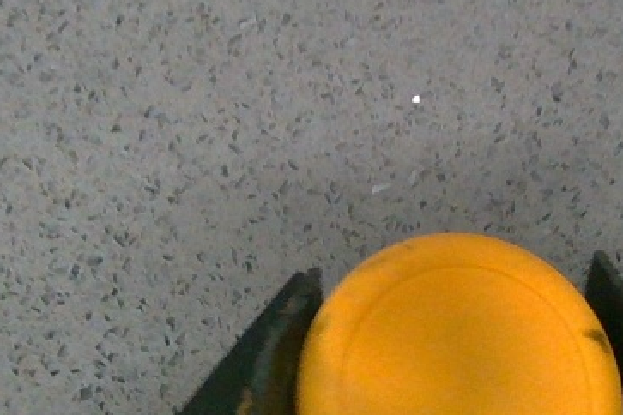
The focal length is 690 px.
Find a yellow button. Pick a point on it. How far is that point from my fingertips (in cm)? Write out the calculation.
Where the fingertips would meet: at (440, 284), depth ≈ 10.2 cm
Yellow button: at (459, 390), depth ≈ 7.6 cm
Forward = object depth - fingertip depth = 7.6 - 10.2 = -2.6 cm
Right of the fingertips ≈ 0.0 cm
Down from the fingertips ≈ 0.6 cm
Distance = sqrt(forward^2 + right^2 + down^2) = sqrt((-2.6)^2 + 0.0^2 + 0.6^2) = 2.7 cm
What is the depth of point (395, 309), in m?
0.080
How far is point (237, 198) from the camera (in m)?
0.170
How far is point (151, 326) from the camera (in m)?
0.157
